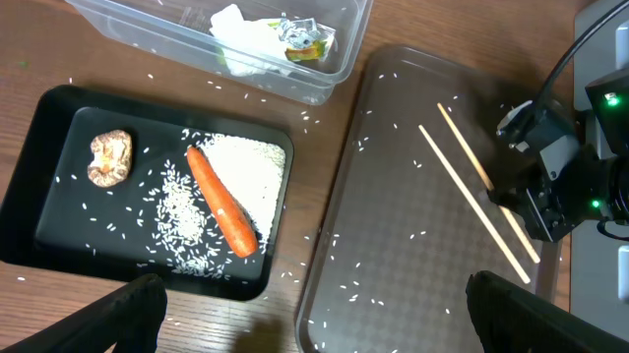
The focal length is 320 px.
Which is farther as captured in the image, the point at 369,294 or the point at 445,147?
the point at 445,147

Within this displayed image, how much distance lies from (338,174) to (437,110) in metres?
0.161

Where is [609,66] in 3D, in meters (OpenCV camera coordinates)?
(0.387, -0.144, 0.411)

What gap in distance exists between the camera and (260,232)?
0.371m

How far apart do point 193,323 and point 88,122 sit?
0.853 ft

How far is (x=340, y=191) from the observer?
1.283 feet

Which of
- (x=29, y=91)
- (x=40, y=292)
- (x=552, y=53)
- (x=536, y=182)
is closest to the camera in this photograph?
(x=536, y=182)

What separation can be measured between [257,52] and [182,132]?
13.8 cm

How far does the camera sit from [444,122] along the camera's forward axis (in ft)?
1.377

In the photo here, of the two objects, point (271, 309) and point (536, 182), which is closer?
point (536, 182)

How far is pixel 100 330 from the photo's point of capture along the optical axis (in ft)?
0.222

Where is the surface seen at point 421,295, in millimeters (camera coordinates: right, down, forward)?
(129, 143, 382)

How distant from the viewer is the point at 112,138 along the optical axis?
1.142 feet

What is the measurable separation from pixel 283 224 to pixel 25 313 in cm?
28.2

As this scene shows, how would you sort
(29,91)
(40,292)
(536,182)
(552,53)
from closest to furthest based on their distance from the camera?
(536,182), (40,292), (29,91), (552,53)

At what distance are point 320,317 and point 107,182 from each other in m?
0.278

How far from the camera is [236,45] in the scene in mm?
312

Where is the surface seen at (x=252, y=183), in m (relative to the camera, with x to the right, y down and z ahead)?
(-0.073, 0.008, 0.378)

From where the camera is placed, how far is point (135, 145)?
1.215ft

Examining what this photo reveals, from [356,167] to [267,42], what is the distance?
181 millimetres

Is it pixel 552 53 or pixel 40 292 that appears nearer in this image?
pixel 40 292

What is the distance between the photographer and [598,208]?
0.272 meters

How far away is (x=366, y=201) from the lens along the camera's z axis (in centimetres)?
39.3
